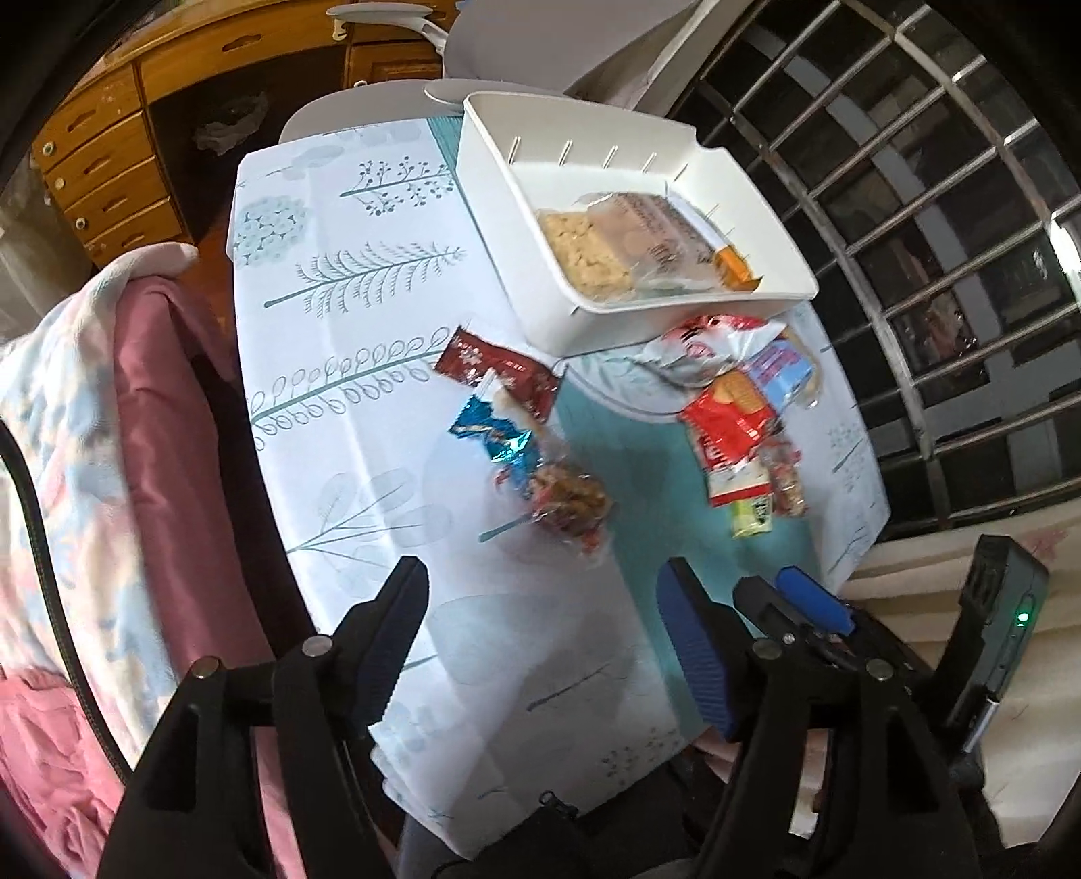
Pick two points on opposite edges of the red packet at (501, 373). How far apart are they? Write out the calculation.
True span ≈ 8.5 cm
Edge pixels: (446, 347), (554, 398)
Span in pixels = √((554 - 446)² + (398 - 347)²) = 119 px
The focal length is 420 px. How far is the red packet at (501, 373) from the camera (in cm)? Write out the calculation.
Depth = focal length · true span / span in pixels = 420 · 8.5 / 119 = 30.0 cm
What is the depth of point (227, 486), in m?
0.493
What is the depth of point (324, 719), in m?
0.054
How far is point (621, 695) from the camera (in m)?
0.267
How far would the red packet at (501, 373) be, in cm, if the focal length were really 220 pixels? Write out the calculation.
Depth = focal length · true span / span in pixels = 220 · 8.5 / 119 = 15.7 cm
